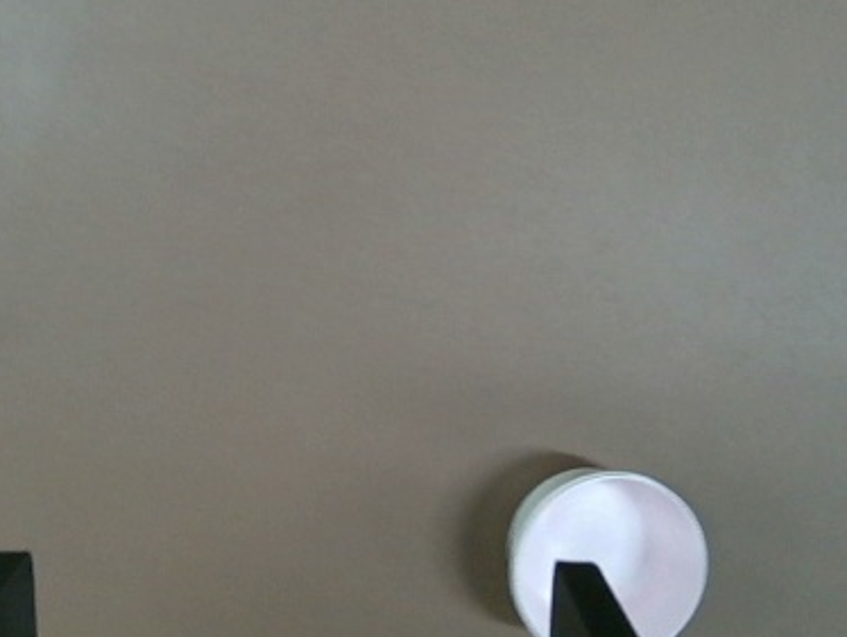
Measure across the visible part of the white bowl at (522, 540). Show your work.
Actual size ≈ 12.7 cm
Edge pixels: (509, 553), (708, 566)
Apparent size = √((708 - 509)² + (566 - 553)²) = 199 px
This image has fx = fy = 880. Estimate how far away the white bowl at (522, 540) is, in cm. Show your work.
Distance = focal length · actual size / apparent size = 880 · 12.7 / 199 = 56.2 cm
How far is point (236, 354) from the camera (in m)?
0.540
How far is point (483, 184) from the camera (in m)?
0.548
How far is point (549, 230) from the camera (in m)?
0.555
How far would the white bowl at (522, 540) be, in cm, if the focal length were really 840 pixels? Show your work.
Distance = focal length · actual size / apparent size = 840 · 12.7 / 199 = 53.6 cm
